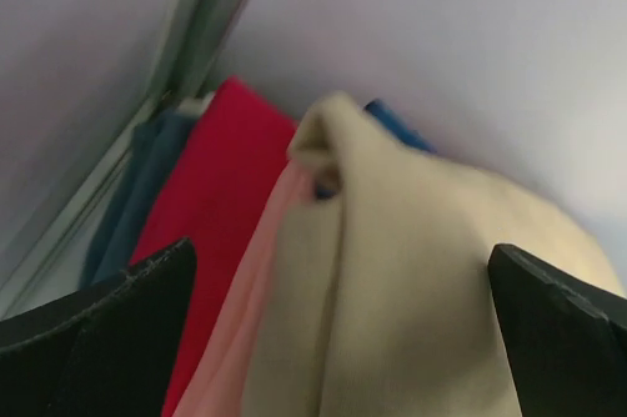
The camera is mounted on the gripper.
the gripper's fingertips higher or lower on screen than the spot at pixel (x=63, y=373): higher
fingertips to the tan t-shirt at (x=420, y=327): 0.03 m
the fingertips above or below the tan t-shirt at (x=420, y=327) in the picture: above
